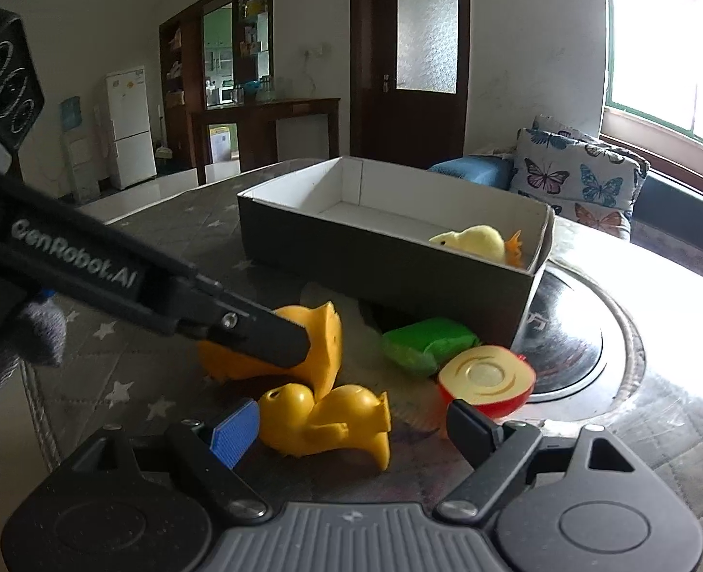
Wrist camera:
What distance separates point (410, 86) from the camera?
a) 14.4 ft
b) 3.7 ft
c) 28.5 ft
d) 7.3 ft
d) 7.3 ft
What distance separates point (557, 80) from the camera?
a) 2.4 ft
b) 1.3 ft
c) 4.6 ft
c) 4.6 ft
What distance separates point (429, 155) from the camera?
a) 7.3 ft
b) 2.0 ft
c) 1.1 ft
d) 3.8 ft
a) 7.3 ft
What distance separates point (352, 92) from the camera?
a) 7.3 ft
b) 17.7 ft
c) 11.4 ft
a) 7.3 ft
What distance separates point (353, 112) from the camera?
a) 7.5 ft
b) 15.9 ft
a) 7.5 ft
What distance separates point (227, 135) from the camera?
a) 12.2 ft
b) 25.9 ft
a) 12.2 ft
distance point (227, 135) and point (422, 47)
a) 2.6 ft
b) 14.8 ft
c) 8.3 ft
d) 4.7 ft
c) 8.3 ft
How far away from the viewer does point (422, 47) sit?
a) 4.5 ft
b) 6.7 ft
b) 6.7 ft
